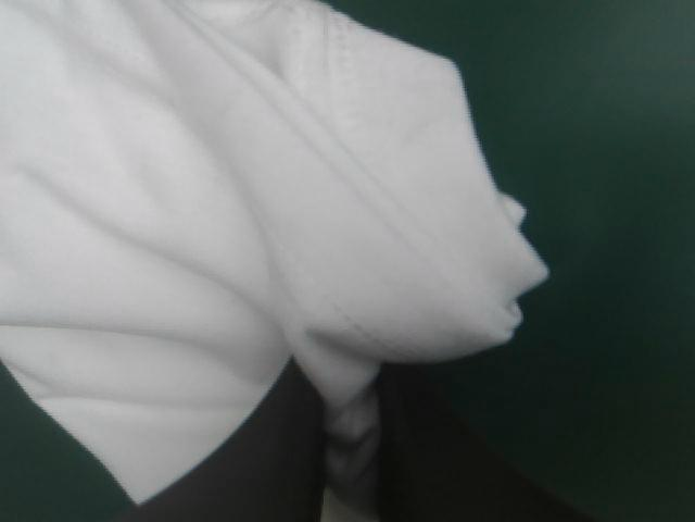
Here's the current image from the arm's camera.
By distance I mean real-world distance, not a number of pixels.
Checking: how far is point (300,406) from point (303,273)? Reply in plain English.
The estimated distance from point (303,273) to point (300,406) is 23 millimetres.
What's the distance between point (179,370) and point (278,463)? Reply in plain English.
Going straight from point (179,370) to point (278,463) covers 57 millimetres.
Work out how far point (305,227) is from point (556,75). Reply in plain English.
As the crow flies, point (305,227) to point (556,75) is 53 millimetres.
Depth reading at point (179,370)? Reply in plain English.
The camera is separated from point (179,370) by 121 millimetres.
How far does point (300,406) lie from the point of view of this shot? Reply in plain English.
From the lens, point (300,406) is about 88 millimetres away.
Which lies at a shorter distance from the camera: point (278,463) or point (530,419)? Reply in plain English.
Between point (278,463) and point (530,419), the one that comes first in depth is point (278,463).
